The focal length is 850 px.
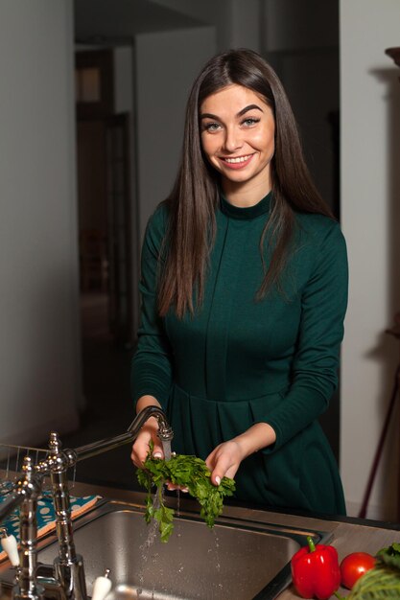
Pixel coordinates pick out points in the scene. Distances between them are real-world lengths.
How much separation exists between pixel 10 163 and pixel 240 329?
3.46 m

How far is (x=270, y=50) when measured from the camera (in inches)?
292

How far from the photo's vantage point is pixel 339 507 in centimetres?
207

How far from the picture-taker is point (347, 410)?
3920 mm

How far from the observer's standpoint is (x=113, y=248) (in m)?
8.73

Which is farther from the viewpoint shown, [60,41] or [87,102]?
[87,102]

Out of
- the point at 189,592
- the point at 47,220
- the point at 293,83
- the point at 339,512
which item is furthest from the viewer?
the point at 293,83

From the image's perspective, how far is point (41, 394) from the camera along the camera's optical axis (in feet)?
17.6

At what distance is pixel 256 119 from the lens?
1.79 meters

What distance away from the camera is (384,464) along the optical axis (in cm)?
388

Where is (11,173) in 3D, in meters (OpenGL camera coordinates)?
(-1.12, 0.75, -5.03)

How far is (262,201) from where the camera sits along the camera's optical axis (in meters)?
1.96

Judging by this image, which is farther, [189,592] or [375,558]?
[189,592]

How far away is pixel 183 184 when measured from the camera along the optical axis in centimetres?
199

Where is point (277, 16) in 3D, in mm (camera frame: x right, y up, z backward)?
(675, 2461, -7344)

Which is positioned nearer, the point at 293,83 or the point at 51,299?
the point at 51,299

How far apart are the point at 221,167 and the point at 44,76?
3.80 m

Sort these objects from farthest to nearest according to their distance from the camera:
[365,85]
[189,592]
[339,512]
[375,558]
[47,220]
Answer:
[47,220] > [365,85] > [339,512] > [189,592] > [375,558]

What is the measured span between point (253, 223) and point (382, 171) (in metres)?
1.95

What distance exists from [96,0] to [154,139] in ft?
4.95

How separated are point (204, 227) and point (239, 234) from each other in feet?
0.27

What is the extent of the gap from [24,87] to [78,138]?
31.2ft

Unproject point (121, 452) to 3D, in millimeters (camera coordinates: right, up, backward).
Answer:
(-492, -956, -5285)
